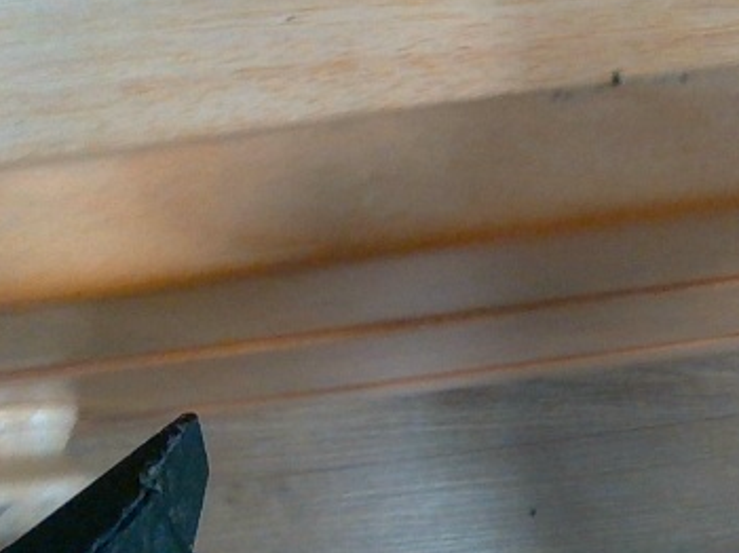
1. Kindly provide the distance between the point at <687, 427> and the point at <144, 83>. Report lengths in cm. Say it as you would aloud.
thirty-six centimetres
2. How far off is the point at <180, 197> from whoever took this picture (cm)? Say it as you would aloud.
eight centimetres
3. please estimate depth for the point at <640, 55>
Report lengths in cm. Say it as you would aloud.
nineteen centimetres
4. Which is nearest the camera out of the point at <326, 326> and the point at <144, 83>?
the point at <326, 326>
5. Is the point at <611, 397> or the point at <461, 125> the nearer one?
the point at <461, 125>
6. Report the depth value at the point at <687, 427>. Report lengths in cm. Say it as you would aloud.
forty-five centimetres
